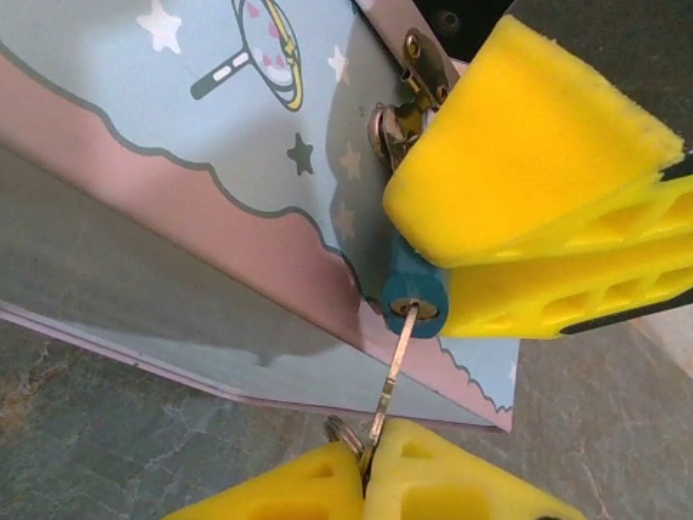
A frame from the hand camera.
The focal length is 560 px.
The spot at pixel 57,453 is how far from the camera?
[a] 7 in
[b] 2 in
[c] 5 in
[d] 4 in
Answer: [a]
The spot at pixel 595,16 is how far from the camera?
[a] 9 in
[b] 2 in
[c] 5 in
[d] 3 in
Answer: [d]
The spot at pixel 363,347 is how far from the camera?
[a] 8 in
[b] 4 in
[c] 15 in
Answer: [b]
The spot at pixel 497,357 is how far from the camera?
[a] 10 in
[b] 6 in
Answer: [b]
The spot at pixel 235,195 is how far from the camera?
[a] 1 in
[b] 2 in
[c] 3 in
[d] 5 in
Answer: [c]
